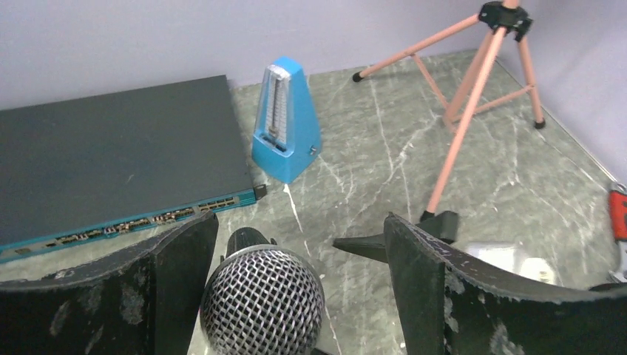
If the blue metronome and the microphone swapped places, would the blue metronome look bigger to the camera afterward?
yes

To bring the camera into contact with one of the microphone or the blue metronome, which needs less travel?
the microphone

